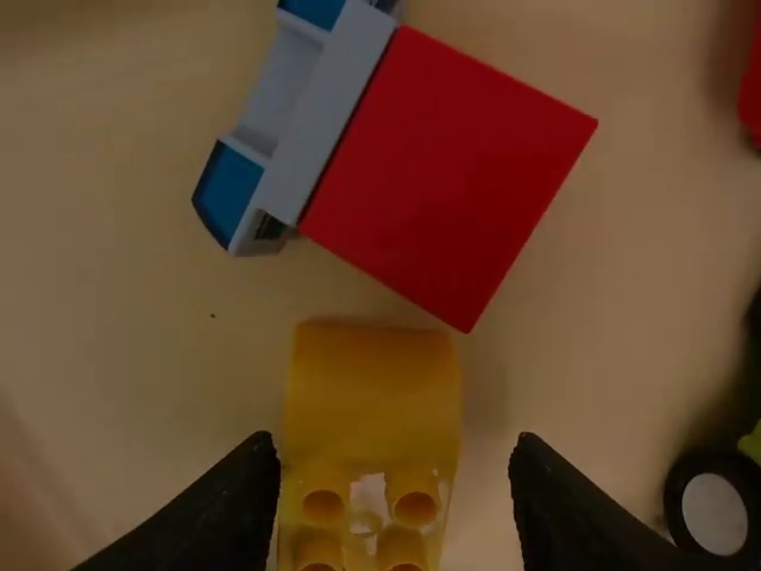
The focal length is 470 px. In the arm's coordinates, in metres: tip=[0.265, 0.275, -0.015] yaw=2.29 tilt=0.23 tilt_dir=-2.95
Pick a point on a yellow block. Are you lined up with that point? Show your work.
Yellow block: at (375, 394)
Going straight down, the gripper lands at: (393, 458)
Gap right in the image ≈ -0.004 m
Gap up in the image ≈ 0.018 m
Image right, in the arm's axes = (cos(yaw), sin(yaw)) = (cos(2.29), sin(2.29)) = (-0.659, 0.752)
Image up, in the arm's axes = (-sin(yaw), cos(yaw)) = (-0.752, -0.659)
Move = gap right · image right + gap up · image up = -0.004 · (-0.659, 0.752) + 0.018 · (-0.752, -0.659) = (-0.011, -0.015) m
Target = tip + move = (0.265, 0.275) + (-0.011, -0.015) = (0.254, 0.260) m
Distance to move = √((-0.011)² + (-0.015)²) = 0.019 m
Lined up (within 0.02 m)? 0.019 < 0.02, so yes
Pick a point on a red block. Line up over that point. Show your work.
Red block: at (452, 167)
Going straight down, the gripper lands at: (393, 458)
Gap right in the image ≈ 0.007 m
Gap up in the image ≈ 0.058 m
Image right, in the arm's axes = (cos(yaw), sin(yaw)) = (cos(2.29), sin(2.29)) = (-0.659, 0.752)
Image up, in the arm's axes = (-sin(yaw), cos(yaw)) = (-0.752, -0.659)
Move = gap right · image right + gap up · image up = 0.007 · (-0.659, 0.752) + 0.058 · (-0.752, -0.659) = (-0.048, -0.033) m
Target = tip + move = (0.265, 0.275) + (-0.048, -0.033) = (0.217, 0.242) m
Distance to move = √((-0.048)² + (-0.033)²) = 0.058 m
Lined up before moving (within 0.02 m)? 0.058 ≥ 0.02, so no
